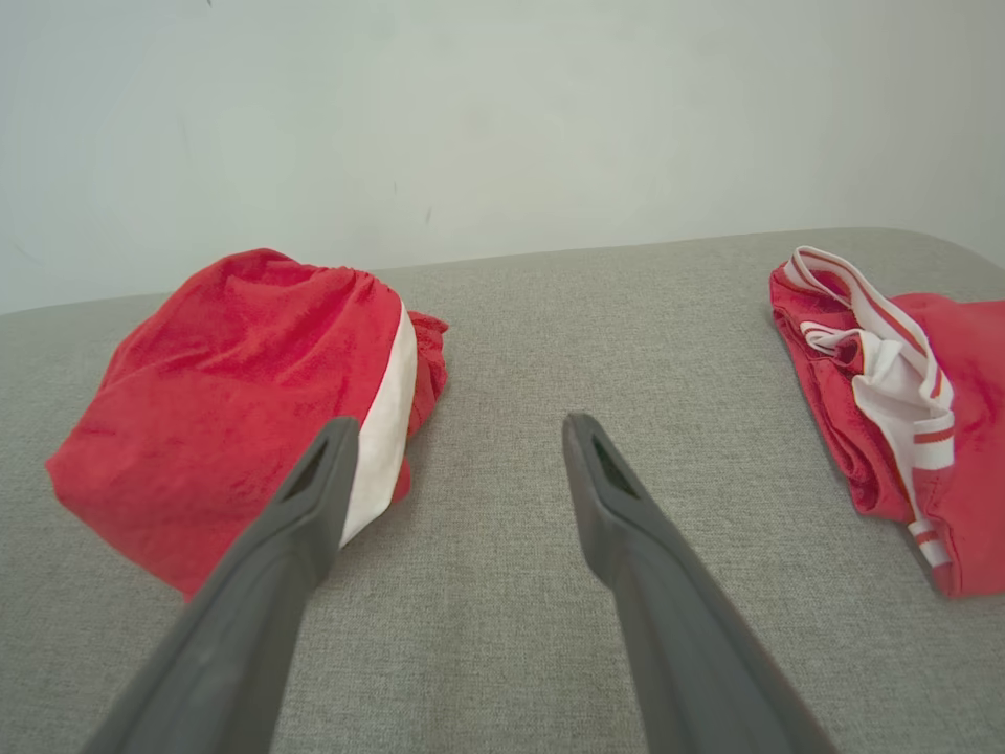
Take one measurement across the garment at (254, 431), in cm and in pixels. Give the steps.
Real span ~ 14.7 cm
Edge pixels: (159, 576), (360, 271)
Apparent span = sqrt((360 - 159)**2 + (576 - 271)**2) = 365 px
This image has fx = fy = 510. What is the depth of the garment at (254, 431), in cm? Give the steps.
Depth = focal length * real span / apparent span = 510 * 14.7 / 365 = 20.5 cm
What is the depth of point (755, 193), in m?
0.553
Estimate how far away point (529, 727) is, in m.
0.162
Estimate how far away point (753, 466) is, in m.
0.221
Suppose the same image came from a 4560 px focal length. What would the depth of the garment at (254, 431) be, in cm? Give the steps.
Depth = focal length * real span / apparent span = 4560 * 14.7 / 365 = 183.6 cm
